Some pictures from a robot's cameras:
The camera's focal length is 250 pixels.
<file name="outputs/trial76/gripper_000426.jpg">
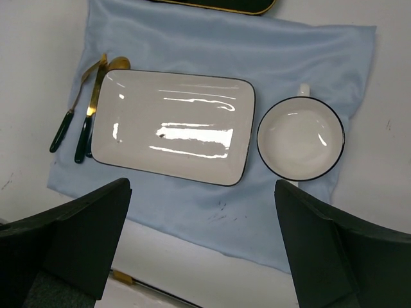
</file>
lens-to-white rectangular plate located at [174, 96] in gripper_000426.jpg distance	389 millimeters
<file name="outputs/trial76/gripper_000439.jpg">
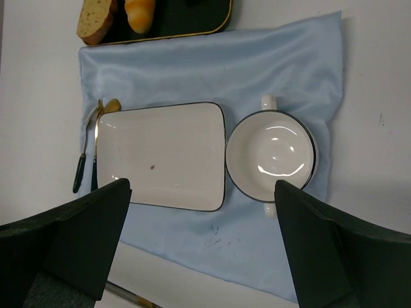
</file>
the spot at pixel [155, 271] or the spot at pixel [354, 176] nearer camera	The spot at pixel [354, 176]
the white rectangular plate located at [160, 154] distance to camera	403 millimeters
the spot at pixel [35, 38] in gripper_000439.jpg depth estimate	591 millimeters
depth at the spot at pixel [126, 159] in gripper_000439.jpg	436 millimeters
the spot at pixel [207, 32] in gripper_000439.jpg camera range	360 millimeters
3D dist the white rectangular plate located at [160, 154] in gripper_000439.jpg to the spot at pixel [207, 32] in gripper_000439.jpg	195 millimeters
